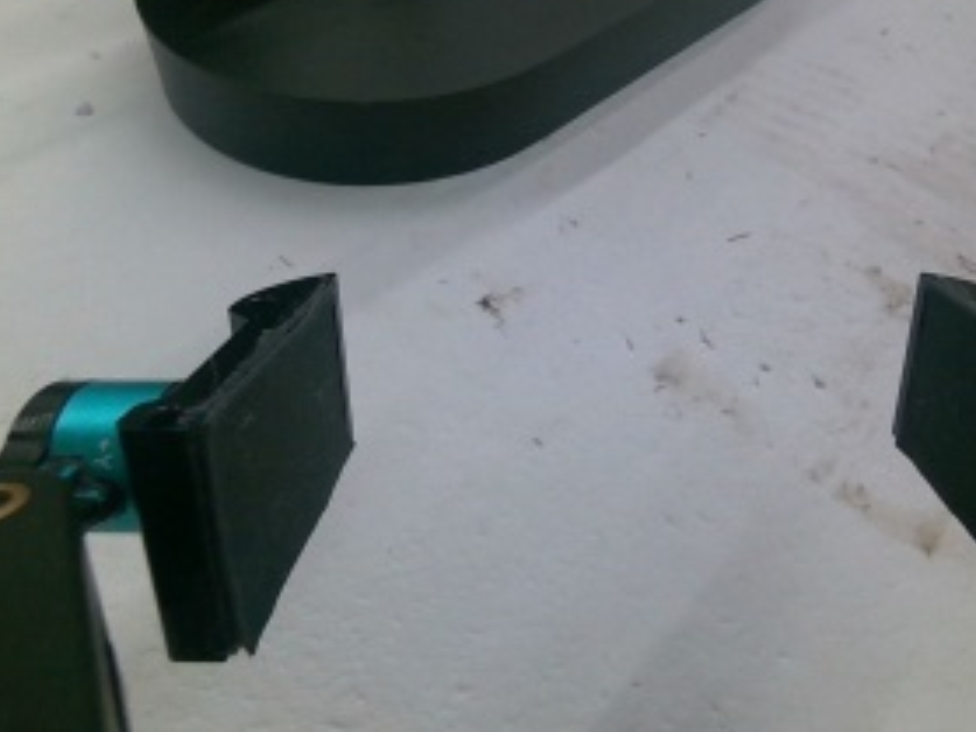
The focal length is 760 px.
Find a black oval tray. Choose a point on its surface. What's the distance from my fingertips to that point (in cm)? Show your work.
Where the fingertips would meet: at (621, 362), depth ≈ 11.4 cm
Black oval tray: at (390, 33), depth ≈ 29.0 cm
Ahead = object depth − fingertip depth = 29.0 − 11.4 = 17.6 cm
Right of the fingertips ≈ -7.3 cm
Down from the fingertips ≈ -11.4 cm
Straight-line distance = √(ahead² + right² + down²) = √(17.6² + (-7.3)² + (-11.4)²) = 22.2 cm
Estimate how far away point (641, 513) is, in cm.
16.8
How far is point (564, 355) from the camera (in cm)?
19.6
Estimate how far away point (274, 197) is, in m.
0.226
